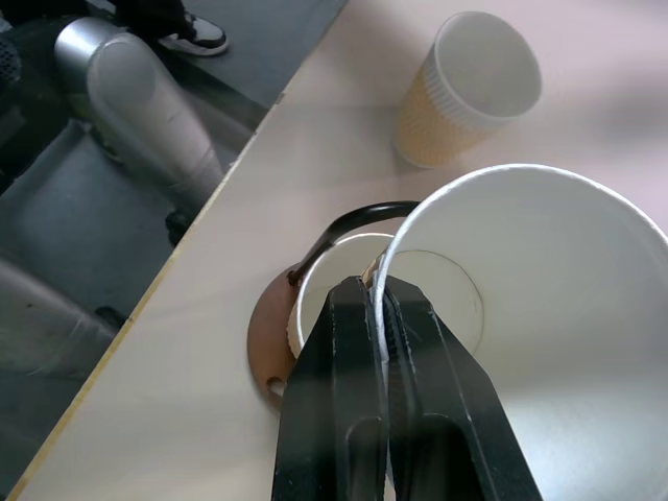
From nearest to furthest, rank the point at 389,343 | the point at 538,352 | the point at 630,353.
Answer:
the point at 389,343
the point at 630,353
the point at 538,352

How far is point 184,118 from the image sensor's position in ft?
1.438

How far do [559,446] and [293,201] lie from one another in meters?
0.211

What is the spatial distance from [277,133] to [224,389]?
17.3 cm

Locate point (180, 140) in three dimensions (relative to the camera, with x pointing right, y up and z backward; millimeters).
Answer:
(-162, 119, -442)

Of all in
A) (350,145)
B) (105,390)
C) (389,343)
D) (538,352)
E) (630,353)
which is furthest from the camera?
(350,145)

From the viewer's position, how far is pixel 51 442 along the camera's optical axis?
0.704 feet

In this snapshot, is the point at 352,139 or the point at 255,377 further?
the point at 352,139

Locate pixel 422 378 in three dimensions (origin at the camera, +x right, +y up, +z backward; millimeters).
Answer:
(14, -19, -62)

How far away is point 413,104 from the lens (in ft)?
0.856

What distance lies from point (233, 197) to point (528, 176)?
0.703 ft

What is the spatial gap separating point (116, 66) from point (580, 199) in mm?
394

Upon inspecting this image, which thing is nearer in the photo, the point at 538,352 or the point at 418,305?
the point at 418,305

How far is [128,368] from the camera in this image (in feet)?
0.758

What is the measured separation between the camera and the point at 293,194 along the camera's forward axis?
0.924 ft

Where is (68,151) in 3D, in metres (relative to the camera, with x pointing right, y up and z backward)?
(-0.646, 0.244, -1.006)

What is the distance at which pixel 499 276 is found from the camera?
0.442 feet

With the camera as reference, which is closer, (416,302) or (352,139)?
(416,302)

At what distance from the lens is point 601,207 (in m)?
0.087

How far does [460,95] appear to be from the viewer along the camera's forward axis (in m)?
0.276

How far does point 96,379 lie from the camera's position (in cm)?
22.6

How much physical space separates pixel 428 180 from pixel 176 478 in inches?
10.00

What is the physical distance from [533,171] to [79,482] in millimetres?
257
